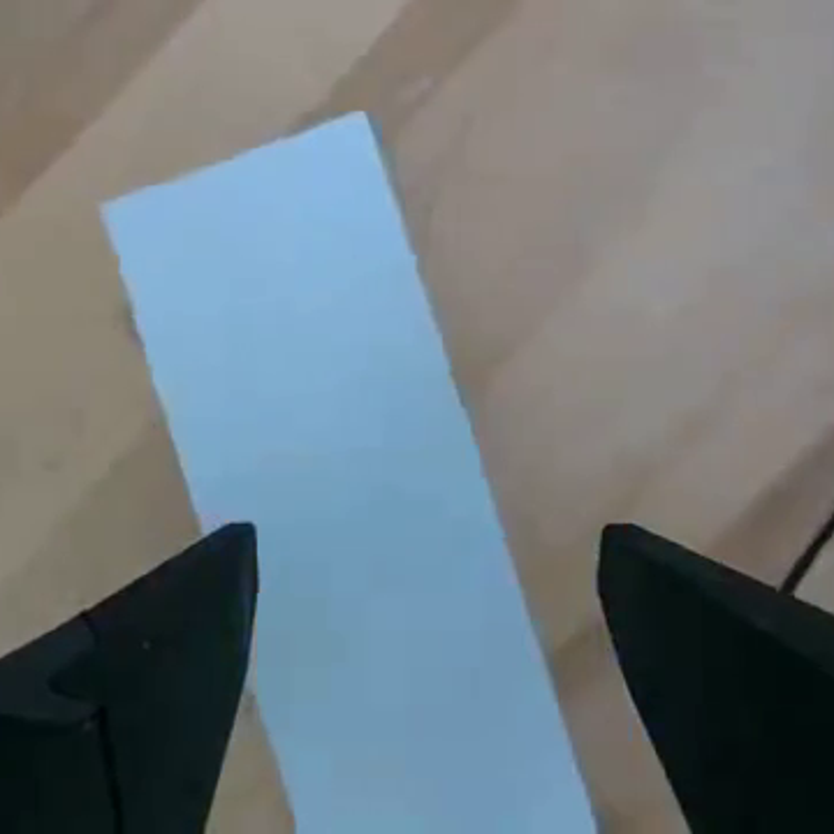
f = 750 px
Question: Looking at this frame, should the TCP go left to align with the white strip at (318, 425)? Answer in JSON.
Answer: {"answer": true}

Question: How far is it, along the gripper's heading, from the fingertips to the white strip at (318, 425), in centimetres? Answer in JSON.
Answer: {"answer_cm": 3.0}

